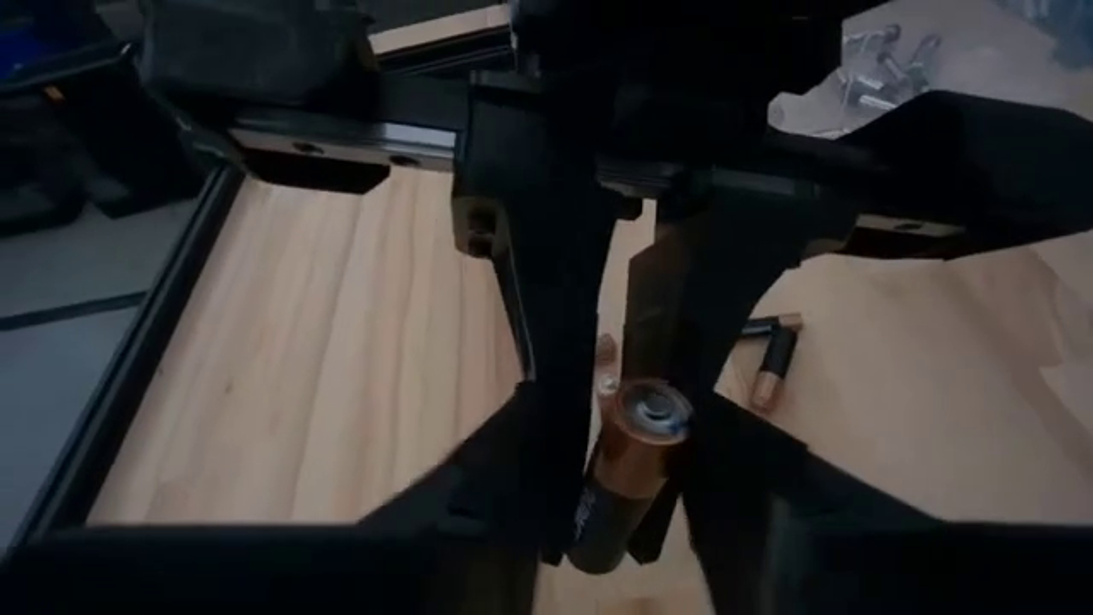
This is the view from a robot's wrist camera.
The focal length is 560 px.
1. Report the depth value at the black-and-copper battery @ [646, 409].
9.6 cm
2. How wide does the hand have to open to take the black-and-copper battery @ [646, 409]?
1.3 cm
